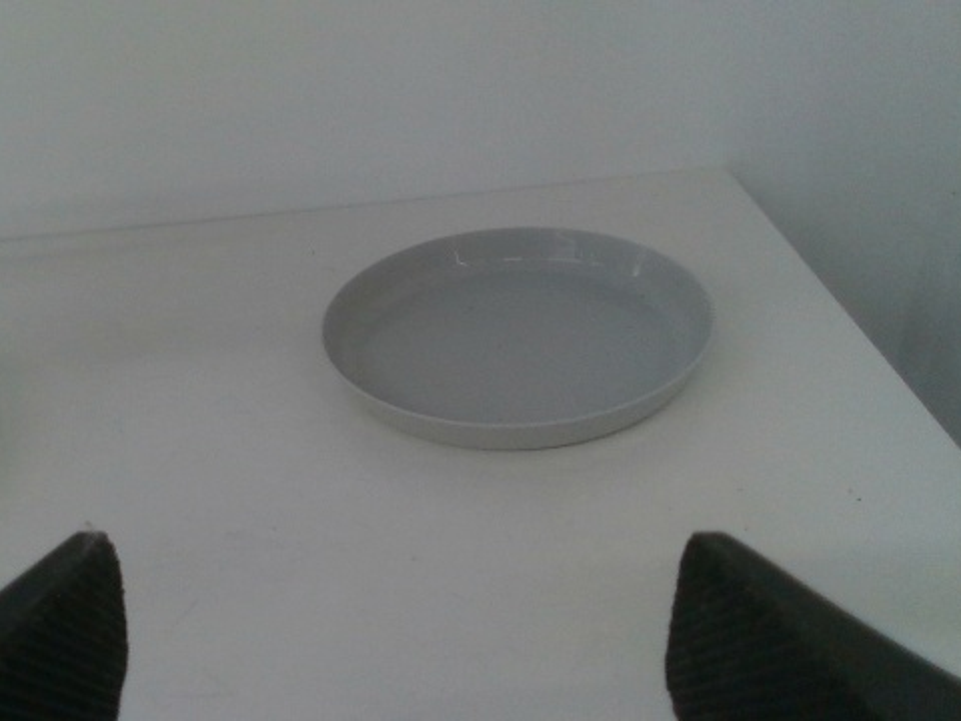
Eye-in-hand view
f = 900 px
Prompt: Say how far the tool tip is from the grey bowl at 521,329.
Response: It's 350 millimeters.

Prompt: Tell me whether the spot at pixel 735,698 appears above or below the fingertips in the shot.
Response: The spot at pixel 735,698 appears below the fingertips in the shot.

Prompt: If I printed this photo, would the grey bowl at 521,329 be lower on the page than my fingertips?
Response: No.

